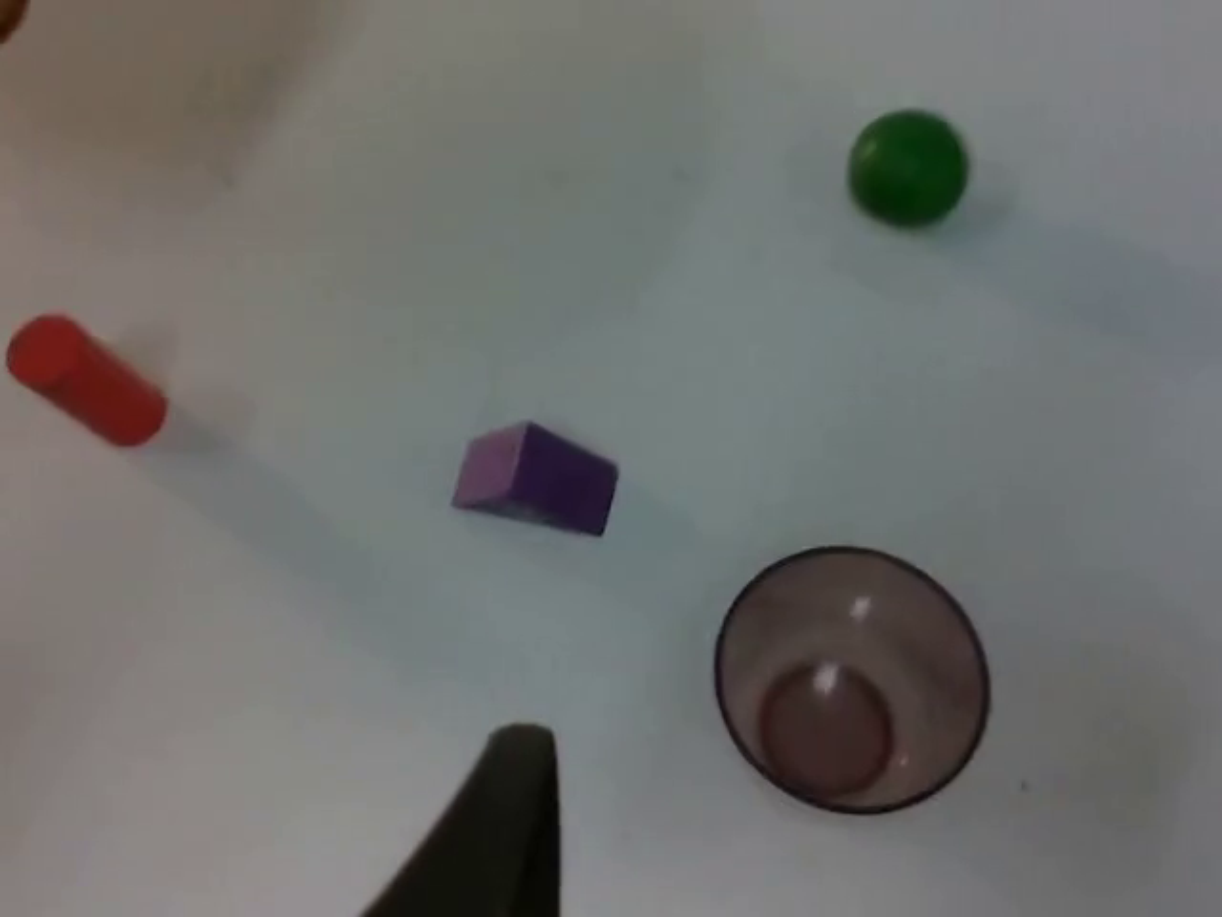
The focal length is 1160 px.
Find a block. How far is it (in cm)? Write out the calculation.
Location: (524, 472)
Endpoints: (465, 458), (614, 490)
Apparent span = √((614 − 465)² + (490 − 458)²) = 152 px
Physical span ≈ 5.7 cm
Distance from the camera = focal length × physical span ÷ apparent span = 1160 × 5.7 ÷ 152 = 43.5 cm
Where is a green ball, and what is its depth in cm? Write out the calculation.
Location: (909, 167)
Endpoints: (850, 169), (969, 169)
Apparent span = 969 − 850 = 119 px
Physical span ≈ 4.3 cm
Distance from the camera = focal length × physical span ÷ apparent span = 1160 × 4.3 ÷ 119 = 41.9 cm
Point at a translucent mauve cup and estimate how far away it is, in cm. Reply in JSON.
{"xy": [850, 667], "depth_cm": 38.9}
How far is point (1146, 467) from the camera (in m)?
0.414
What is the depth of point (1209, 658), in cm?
38.7
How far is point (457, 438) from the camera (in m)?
0.444
